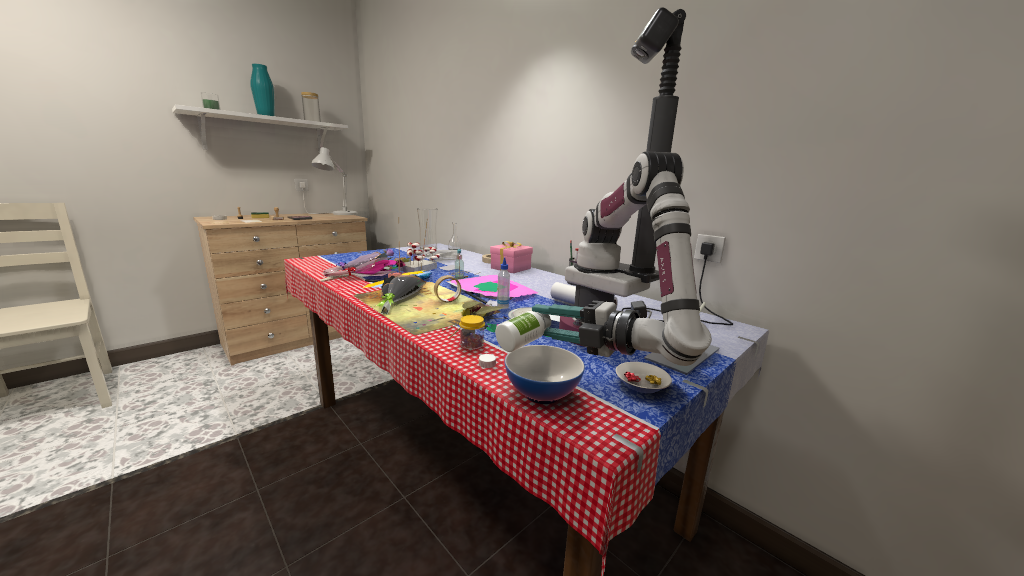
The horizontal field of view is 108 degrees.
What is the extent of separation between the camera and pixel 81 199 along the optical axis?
1.998 metres

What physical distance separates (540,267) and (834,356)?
3.633ft

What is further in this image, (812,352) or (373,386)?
(373,386)

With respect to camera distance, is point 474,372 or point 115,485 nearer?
point 474,372

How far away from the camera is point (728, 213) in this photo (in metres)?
1.182

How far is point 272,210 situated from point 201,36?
101.8 centimetres

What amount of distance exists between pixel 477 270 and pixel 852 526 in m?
1.482

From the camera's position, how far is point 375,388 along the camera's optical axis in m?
2.107

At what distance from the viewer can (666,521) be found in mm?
1348

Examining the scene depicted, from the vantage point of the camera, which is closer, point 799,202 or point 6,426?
point 799,202

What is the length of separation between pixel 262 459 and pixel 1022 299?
7.720 feet

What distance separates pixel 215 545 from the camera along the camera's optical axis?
1.199 m

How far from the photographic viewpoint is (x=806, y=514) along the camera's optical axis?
3.824ft

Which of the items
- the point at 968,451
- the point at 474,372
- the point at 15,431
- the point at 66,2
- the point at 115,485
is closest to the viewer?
the point at 474,372

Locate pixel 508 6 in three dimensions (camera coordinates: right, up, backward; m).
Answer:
(-0.016, 1.250, -1.676)

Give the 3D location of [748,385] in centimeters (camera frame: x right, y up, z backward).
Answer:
(76.7, -31.6, -122.4)

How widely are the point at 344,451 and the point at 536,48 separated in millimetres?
1909

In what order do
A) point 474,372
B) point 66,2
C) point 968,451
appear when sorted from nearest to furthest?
point 474,372 < point 968,451 < point 66,2

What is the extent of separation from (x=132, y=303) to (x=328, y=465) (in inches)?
69.13

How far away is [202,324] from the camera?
97.64 inches

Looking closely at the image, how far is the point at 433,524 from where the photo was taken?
4.268 ft

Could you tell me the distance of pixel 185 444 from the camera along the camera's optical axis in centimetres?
162.7

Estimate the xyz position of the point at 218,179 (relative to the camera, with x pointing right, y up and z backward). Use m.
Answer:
(-1.842, 0.681, -2.367)
